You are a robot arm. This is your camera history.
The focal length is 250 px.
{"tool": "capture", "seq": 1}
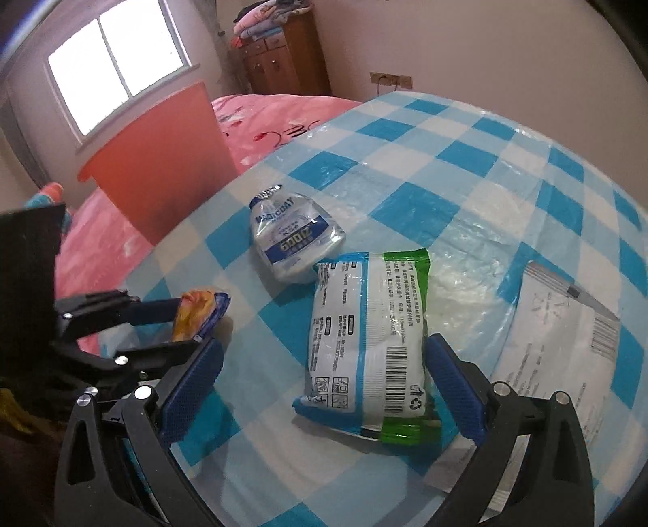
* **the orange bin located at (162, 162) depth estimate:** 21.8cm
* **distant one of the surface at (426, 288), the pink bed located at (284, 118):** The pink bed located at (284, 118)
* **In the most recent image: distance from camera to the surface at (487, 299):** 13.3cm
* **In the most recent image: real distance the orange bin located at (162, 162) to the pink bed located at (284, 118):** 54.8cm
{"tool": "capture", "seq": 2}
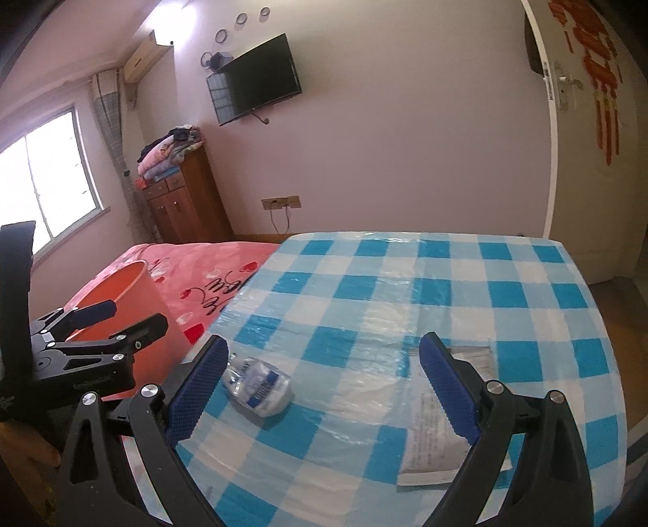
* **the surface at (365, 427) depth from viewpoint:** 19.9cm
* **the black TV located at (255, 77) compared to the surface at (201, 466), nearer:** The surface at (201, 466)
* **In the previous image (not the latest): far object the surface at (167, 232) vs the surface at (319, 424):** The surface at (167, 232)
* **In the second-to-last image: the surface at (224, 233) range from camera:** 22.5cm
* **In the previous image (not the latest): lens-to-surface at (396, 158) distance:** 23.3cm
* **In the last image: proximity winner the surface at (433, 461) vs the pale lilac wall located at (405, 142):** The surface at (433, 461)
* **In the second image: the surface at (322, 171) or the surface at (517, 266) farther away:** The surface at (322, 171)
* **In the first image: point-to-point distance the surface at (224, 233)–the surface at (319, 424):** 18.6cm
